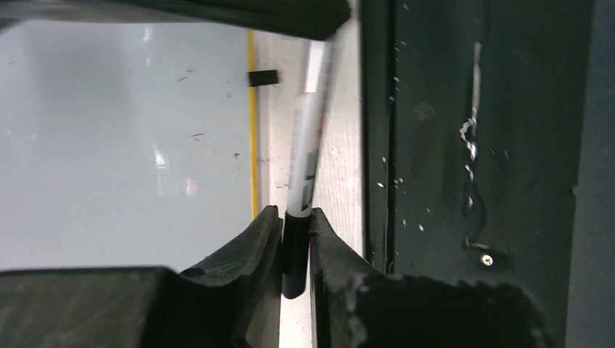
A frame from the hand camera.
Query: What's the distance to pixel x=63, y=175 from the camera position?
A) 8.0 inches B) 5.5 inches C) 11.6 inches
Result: A) 8.0 inches
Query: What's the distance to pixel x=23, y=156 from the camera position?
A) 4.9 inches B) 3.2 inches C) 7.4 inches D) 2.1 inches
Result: C) 7.4 inches
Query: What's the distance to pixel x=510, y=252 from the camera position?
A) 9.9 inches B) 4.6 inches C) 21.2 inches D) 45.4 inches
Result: A) 9.9 inches
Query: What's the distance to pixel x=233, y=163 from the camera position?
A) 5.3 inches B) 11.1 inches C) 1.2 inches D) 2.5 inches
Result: B) 11.1 inches
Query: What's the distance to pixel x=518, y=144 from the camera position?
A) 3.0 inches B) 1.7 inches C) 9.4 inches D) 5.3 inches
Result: C) 9.4 inches
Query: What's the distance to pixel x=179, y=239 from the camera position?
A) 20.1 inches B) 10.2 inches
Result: B) 10.2 inches
